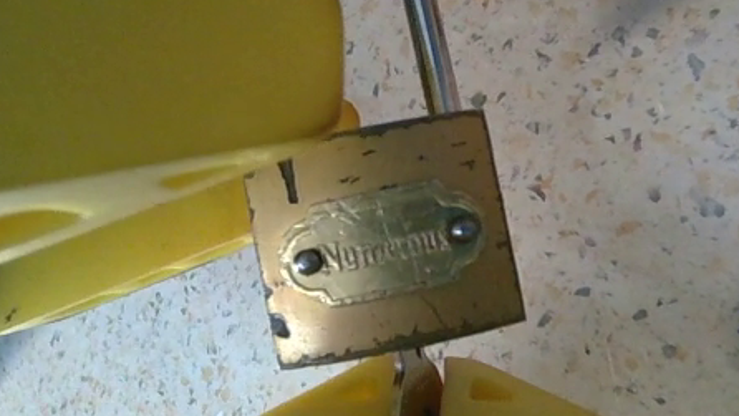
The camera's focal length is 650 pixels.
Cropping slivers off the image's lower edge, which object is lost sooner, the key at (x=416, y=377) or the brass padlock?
The key.
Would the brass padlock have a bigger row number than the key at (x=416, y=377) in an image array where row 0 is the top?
No.
